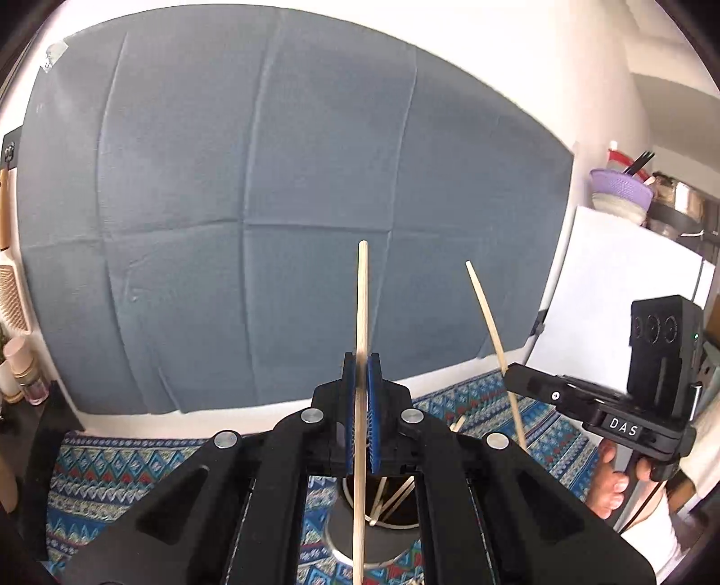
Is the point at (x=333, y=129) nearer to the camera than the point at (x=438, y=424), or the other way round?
the point at (x=438, y=424)
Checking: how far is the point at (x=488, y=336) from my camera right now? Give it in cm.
64.2 centimetres
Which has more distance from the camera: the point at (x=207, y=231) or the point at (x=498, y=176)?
the point at (x=498, y=176)
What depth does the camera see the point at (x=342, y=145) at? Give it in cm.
31.7 centimetres
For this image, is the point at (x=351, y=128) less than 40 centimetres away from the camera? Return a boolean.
true
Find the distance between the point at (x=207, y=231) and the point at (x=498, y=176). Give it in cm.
49.6 centimetres
